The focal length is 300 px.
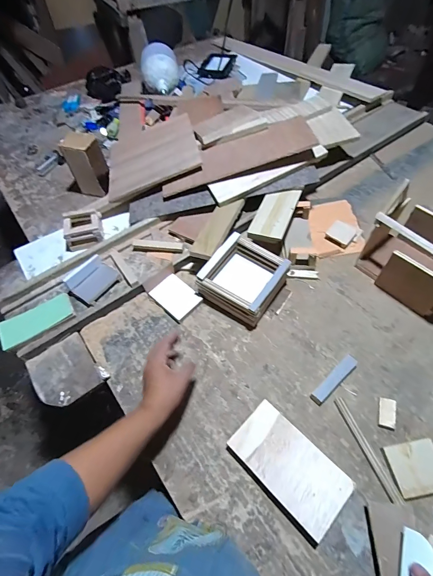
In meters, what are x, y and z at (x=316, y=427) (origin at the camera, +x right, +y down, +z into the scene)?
(0.168, 0.235, 0.513)

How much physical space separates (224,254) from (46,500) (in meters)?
0.474

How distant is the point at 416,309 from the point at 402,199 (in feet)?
0.734

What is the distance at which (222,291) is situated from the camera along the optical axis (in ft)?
1.981

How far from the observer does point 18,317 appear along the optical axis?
626 millimetres

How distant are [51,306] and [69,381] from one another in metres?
0.169

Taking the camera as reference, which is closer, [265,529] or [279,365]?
[265,529]

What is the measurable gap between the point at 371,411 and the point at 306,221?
43.9 centimetres

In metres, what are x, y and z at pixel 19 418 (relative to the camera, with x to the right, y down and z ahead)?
(-0.806, 0.537, 1.247)

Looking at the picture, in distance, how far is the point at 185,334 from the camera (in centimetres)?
61.8

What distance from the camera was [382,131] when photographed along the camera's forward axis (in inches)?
35.94

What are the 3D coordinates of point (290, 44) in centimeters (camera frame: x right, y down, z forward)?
(53.9, -178.0, 222.4)

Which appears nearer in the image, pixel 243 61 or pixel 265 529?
pixel 265 529

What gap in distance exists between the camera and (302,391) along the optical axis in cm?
54.4

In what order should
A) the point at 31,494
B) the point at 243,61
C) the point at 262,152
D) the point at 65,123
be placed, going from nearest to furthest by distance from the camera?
the point at 31,494, the point at 262,152, the point at 65,123, the point at 243,61

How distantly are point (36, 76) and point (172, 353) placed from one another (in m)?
2.598

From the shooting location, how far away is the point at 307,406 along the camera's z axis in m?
0.532

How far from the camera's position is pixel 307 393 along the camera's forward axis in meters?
0.541

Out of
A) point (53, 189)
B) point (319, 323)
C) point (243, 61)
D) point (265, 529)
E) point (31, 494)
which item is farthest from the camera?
point (243, 61)

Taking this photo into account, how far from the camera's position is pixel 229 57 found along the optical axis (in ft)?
3.907

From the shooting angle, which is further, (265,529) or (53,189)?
(53,189)

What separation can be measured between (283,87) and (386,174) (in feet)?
1.514

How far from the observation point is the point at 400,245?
2.283ft
